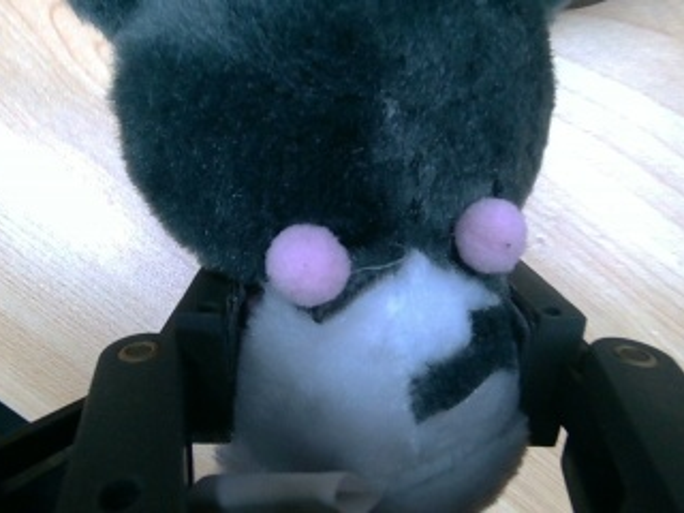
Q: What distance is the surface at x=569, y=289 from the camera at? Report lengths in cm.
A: 18.3
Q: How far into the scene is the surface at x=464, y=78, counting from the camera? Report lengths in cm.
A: 7.1
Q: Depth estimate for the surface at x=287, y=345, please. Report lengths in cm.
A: 7.8
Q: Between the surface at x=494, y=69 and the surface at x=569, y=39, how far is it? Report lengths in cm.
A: 12.8
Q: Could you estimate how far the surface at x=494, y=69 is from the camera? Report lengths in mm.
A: 73
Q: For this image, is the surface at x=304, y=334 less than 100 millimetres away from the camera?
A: Yes
